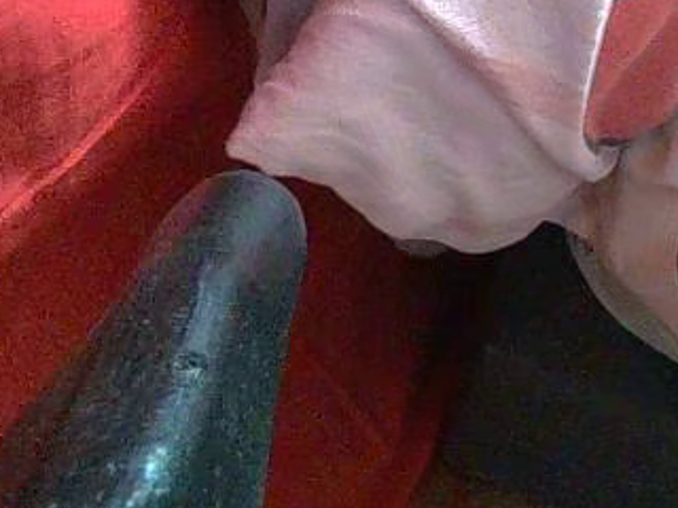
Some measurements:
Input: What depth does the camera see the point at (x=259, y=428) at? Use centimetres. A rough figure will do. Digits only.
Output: 8
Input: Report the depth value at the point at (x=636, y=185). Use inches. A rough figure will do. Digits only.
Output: 10
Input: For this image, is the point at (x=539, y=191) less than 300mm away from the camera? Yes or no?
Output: Yes
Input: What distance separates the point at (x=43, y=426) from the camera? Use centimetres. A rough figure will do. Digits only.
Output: 6
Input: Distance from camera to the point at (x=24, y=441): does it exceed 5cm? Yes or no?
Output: Yes
